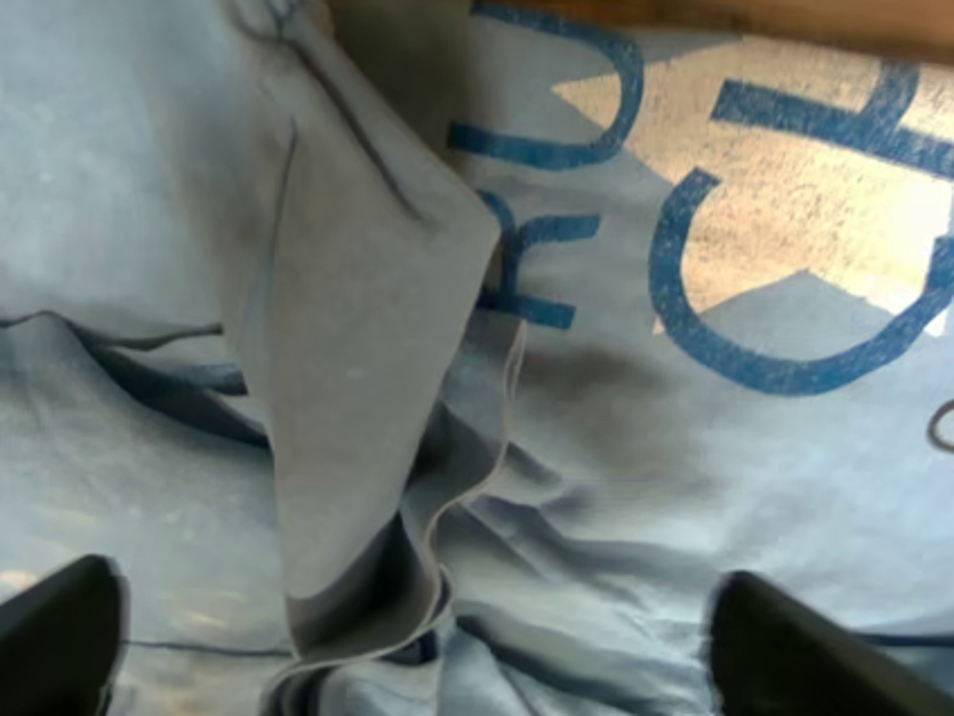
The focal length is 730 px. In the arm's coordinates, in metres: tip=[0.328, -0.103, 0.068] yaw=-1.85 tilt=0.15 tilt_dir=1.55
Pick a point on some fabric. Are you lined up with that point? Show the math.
Fabric: pixel (172, 176)
Going straight down, the gripper lands at: (465, 348)
Offset right in the image ≈ -0.058 m
Offset up in the image ≈ 0.034 m
Image right, in the arm's axes = (cos(yaw), sin(yaw)) = (cos(-1.85), sin(-1.85)) = (-0.276, -0.961)
Image up, in the arm's axes = (-sin(yaw), cos(yaw)) = (0.961, -0.276)
Move = offset right × image right + offset up × image up = -0.058 × (-0.276, -0.961) + 0.034 × (0.961, -0.276) = (0.049, 0.046) m
Target = tip + move = (0.328, -0.103) + (0.049, 0.046) = (0.377, -0.057) m
Distance to move = √(0.049² + 0.046²) = 0.067 m
Lined up (within 0.02 m)? 0.067 ≥ 0.02, so no
